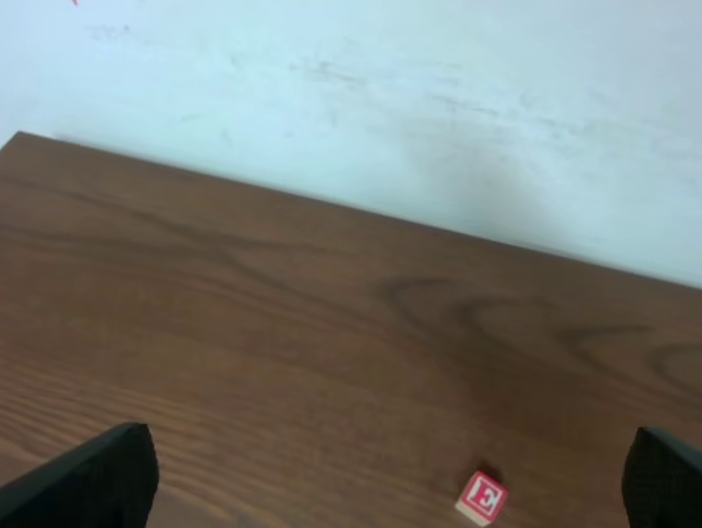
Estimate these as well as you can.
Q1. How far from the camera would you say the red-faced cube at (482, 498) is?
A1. 41.9 centimeters.

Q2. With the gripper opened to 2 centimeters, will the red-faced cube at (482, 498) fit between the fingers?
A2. No.

